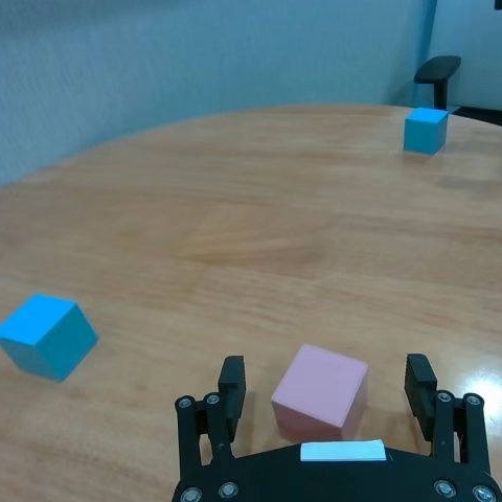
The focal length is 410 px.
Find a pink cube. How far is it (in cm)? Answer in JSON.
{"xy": [319, 397], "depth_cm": 15.6}
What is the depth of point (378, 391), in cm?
19.1
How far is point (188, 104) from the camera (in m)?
0.577
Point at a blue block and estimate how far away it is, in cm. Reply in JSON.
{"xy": [47, 337], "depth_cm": 20.1}
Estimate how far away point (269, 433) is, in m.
0.180
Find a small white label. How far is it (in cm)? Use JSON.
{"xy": [336, 450], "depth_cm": 10.6}
